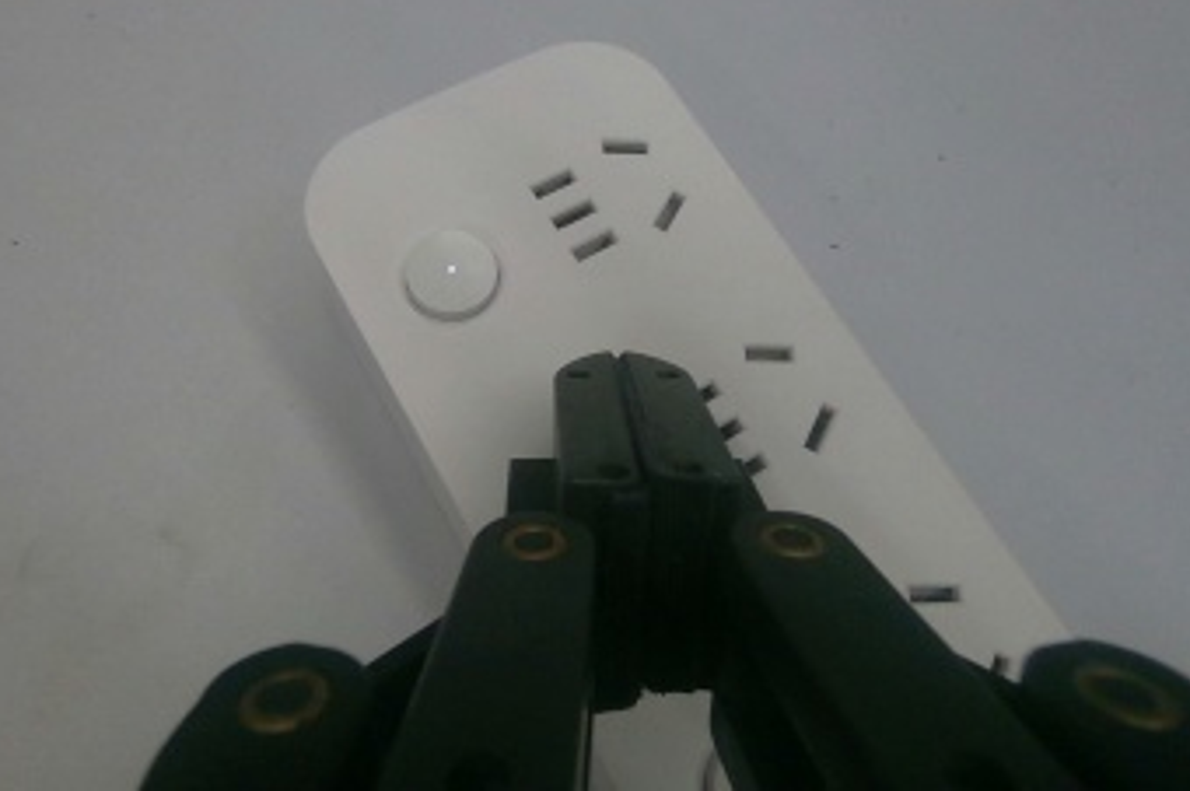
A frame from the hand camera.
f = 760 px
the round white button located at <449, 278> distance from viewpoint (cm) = 11.7
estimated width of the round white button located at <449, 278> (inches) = 0.6
